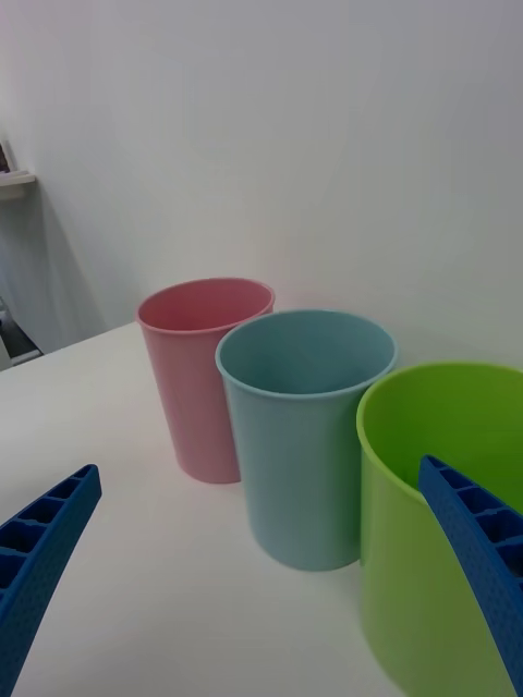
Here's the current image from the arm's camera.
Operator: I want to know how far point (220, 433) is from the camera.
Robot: 50.3 centimeters.
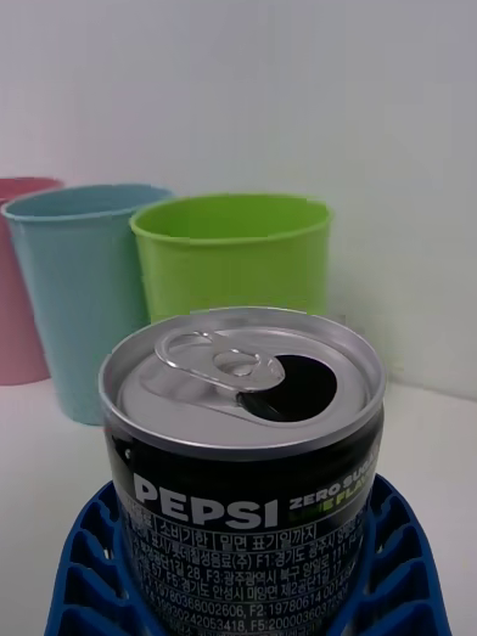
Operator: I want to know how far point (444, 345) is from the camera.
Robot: 50.2 centimeters.
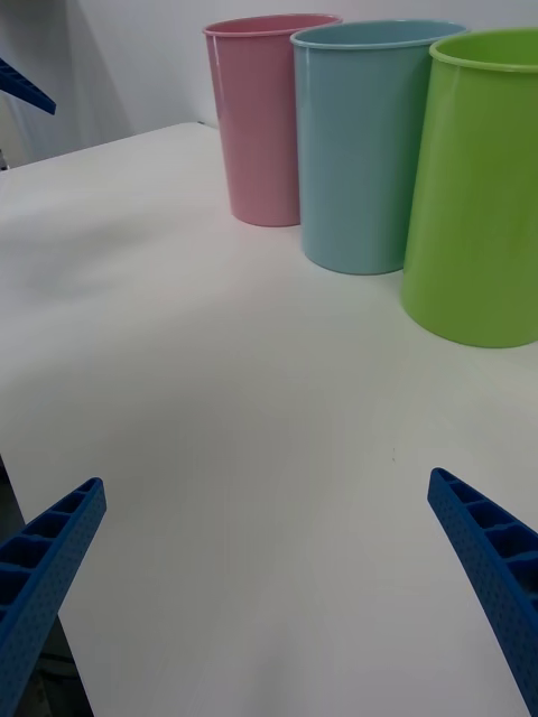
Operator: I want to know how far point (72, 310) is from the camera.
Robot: 48.9 centimeters.
